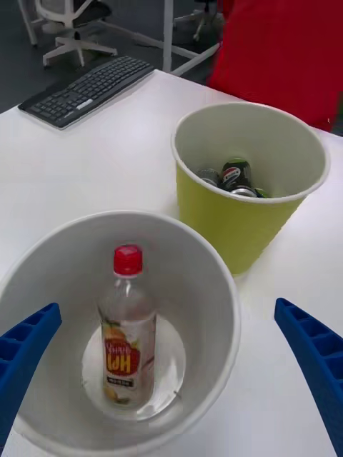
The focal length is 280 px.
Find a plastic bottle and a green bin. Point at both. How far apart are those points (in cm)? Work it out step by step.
Plastic bottle: pixel (127, 335), depth ~ 28.7 cm
Green bin: pixel (236, 222), depth ~ 35.2 cm
Gap across the image ~ 17.2 cm
Depth gap = 35.2 - 28.7 = 6.5 cm
Total distance = sqrt(gap across the image**2 + depth gap**2) = sqrt(17.2**2 + 6.5**2) = 18.4 cm
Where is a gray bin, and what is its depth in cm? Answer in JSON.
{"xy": [214, 285], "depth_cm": 29.1}
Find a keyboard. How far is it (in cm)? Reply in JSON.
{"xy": [86, 89], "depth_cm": 80.3}
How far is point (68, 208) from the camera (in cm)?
57.1
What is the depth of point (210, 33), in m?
2.850
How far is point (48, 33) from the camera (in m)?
2.820
